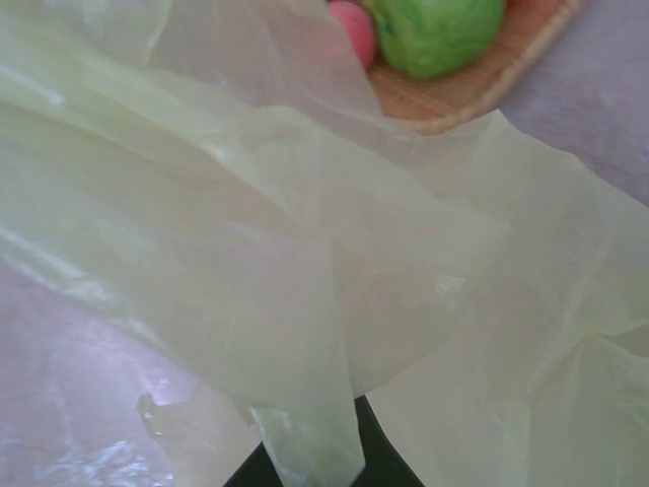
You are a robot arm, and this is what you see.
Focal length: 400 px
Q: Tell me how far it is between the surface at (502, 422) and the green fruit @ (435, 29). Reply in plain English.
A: The distance from the surface at (502, 422) to the green fruit @ (435, 29) is 21.5 centimeters.
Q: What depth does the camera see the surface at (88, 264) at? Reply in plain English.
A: The depth at the surface at (88, 264) is 27.1 centimeters.
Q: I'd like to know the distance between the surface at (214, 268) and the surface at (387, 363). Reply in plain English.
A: Going straight from the surface at (214, 268) to the surface at (387, 363) covers 12.5 centimeters.
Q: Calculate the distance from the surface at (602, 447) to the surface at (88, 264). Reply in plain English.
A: From the surface at (602, 447) to the surface at (88, 264) it is 32.9 centimeters.
